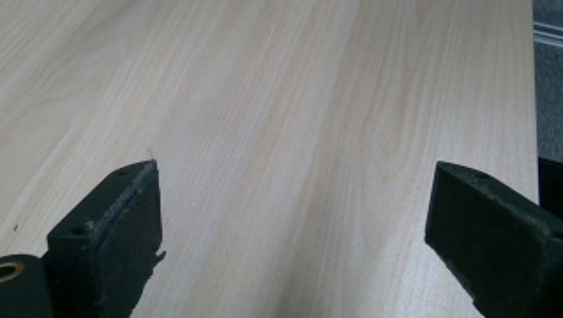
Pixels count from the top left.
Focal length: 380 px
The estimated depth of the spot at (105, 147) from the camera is 19 centimetres.
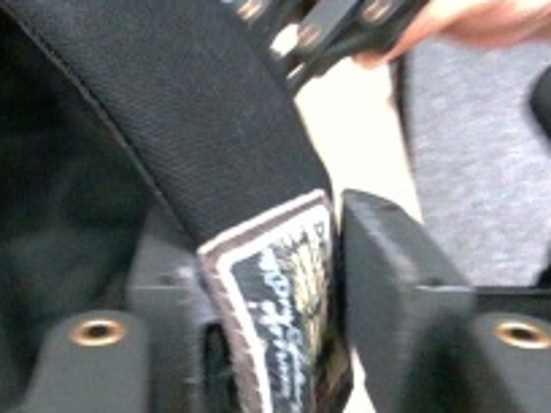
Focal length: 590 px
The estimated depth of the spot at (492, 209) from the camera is 113 centimetres.
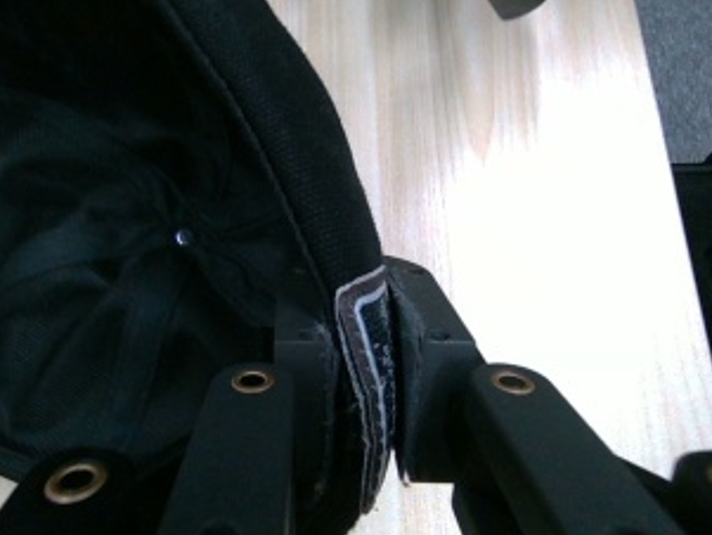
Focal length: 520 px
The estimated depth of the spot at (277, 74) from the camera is 8 centimetres.
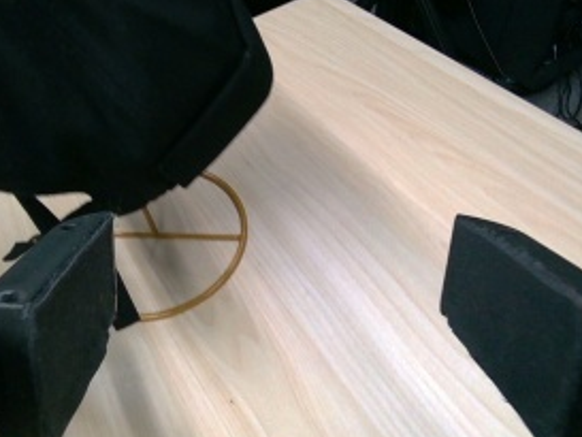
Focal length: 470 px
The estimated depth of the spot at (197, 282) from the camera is 36 centimetres.
